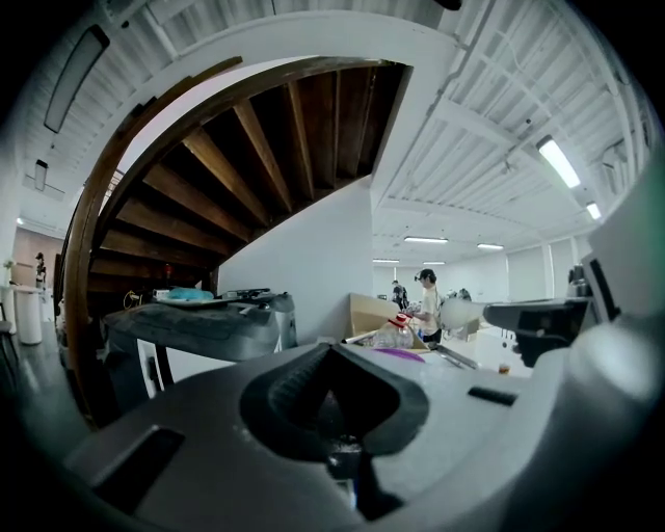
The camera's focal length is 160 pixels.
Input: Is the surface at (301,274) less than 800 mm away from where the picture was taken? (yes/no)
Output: no
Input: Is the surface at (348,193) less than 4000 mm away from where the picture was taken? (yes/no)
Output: yes
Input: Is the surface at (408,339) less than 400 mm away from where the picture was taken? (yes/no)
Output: no
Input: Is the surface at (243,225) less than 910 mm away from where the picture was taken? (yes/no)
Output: no
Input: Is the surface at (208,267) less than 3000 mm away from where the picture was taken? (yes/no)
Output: yes
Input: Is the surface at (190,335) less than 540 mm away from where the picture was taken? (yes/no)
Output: yes
